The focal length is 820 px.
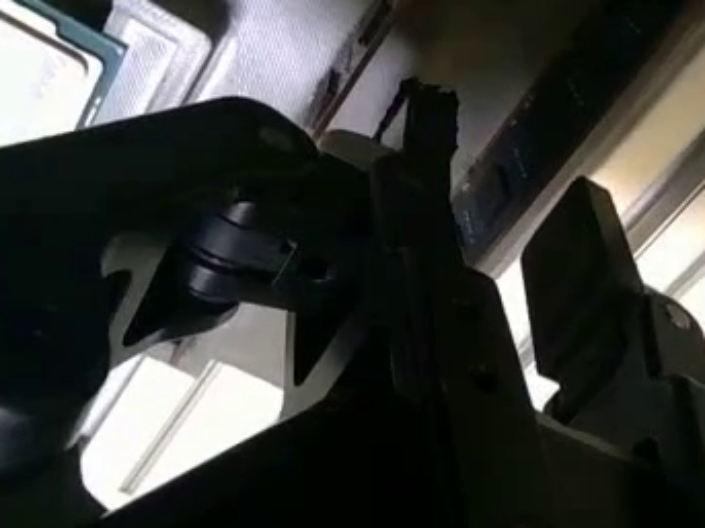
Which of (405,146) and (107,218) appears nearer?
(107,218)

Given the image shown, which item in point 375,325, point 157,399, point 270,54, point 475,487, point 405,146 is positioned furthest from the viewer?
point 157,399

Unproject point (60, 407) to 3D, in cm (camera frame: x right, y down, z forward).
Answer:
(-2.3, 1.1, 6.9)

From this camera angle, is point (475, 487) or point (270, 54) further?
point (270, 54)

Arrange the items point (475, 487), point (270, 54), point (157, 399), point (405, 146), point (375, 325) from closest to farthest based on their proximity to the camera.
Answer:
point (475, 487)
point (375, 325)
point (405, 146)
point (270, 54)
point (157, 399)

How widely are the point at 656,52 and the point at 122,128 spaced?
0.080 m

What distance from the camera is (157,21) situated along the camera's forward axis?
5.66 inches

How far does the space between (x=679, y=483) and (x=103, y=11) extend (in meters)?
0.126

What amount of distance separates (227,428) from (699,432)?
151 millimetres

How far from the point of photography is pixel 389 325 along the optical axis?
0.298 ft

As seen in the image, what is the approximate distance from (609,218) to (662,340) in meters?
0.033

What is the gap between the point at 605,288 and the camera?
11.7cm

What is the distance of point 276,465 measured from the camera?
0.248 feet

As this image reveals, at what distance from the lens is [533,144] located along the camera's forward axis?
0.479 ft

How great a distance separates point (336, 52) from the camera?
15.0 centimetres

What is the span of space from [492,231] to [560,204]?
14 mm

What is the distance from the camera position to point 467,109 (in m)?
0.156

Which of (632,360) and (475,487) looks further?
(632,360)

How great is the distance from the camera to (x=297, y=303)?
10.8 cm

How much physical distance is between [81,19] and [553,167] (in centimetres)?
8.7

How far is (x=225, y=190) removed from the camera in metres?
0.099

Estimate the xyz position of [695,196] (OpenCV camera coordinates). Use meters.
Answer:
(0.075, -0.015, 0.170)

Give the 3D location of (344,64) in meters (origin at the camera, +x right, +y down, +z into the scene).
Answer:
(-0.001, -0.037, 0.149)
